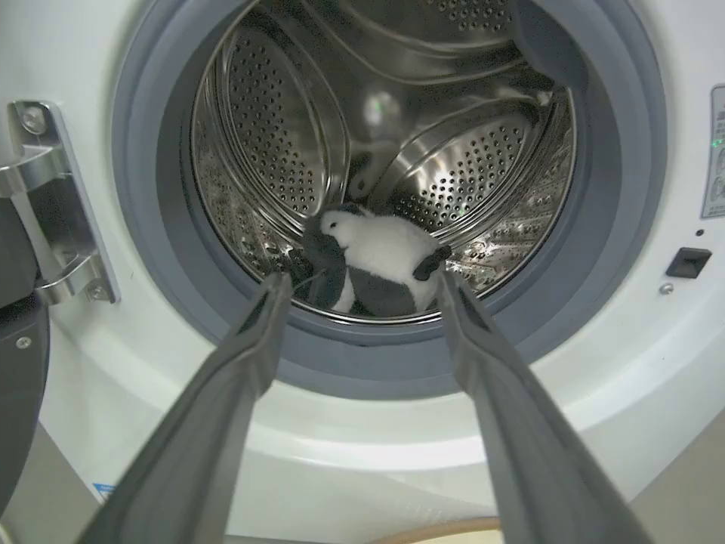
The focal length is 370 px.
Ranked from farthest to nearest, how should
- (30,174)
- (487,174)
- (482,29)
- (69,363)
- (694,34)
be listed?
(487,174), (482,29), (69,363), (30,174), (694,34)

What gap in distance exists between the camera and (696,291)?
0.249 m

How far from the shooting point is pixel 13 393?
23.1 cm

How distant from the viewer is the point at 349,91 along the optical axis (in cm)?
54.9

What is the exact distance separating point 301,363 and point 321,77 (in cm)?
42.8

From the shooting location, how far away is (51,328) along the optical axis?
27.7cm

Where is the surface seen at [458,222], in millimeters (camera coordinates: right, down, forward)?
(164, -85, 632)

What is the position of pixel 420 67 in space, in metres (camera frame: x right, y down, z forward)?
(0.083, -0.296, 0.522)

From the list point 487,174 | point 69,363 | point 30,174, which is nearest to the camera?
point 30,174

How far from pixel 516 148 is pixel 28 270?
0.603 meters

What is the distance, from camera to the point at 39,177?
0.209m

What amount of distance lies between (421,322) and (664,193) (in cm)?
22.8

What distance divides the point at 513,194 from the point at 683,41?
17.00 inches

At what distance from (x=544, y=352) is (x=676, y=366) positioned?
96 millimetres

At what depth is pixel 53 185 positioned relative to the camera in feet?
0.740

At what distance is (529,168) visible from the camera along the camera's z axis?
57.7 centimetres

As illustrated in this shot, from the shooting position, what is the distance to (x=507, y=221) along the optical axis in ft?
1.910

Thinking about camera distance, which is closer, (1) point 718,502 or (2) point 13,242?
(2) point 13,242

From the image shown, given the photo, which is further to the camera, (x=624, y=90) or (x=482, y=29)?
(x=482, y=29)

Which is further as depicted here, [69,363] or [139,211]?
[69,363]

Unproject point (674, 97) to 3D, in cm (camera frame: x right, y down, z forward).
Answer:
(16.7, -9.3, 18.4)

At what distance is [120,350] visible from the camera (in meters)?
0.309

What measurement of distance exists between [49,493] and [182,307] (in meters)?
0.495
